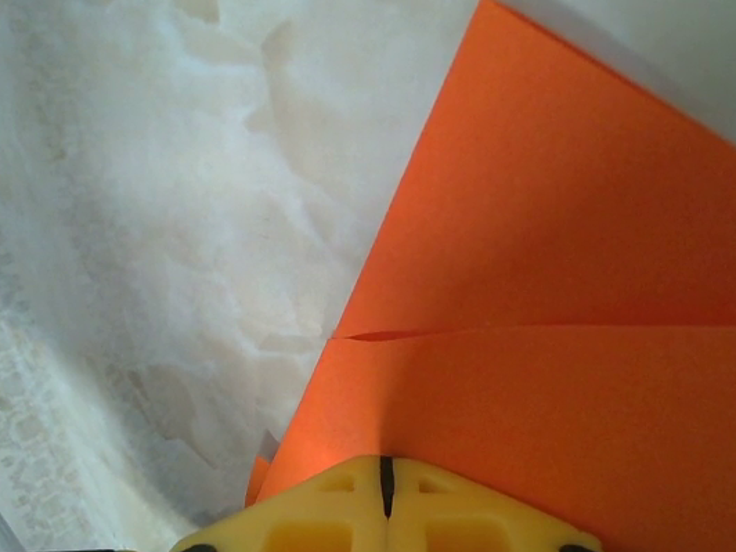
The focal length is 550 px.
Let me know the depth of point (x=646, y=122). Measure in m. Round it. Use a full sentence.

Point (x=646, y=122) is at a depth of 0.05 meters.

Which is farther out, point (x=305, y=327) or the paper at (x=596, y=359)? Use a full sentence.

Of the two, point (x=305, y=327) and the paper at (x=596, y=359), the farther is point (x=305, y=327).

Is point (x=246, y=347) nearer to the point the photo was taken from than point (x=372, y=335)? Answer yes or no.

No.

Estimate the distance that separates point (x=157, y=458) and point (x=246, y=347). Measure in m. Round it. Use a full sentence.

The distance of point (x=157, y=458) from point (x=246, y=347) is about 0.09 meters.

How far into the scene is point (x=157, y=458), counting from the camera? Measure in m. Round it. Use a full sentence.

The estimated depth of point (x=157, y=458) from the camera is 0.18 meters.

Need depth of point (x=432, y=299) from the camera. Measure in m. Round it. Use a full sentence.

The camera depth at point (x=432, y=299) is 0.08 meters.

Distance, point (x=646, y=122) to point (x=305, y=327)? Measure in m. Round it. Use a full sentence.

The actual distance between point (x=646, y=122) and point (x=305, y=327) is close to 0.07 meters.

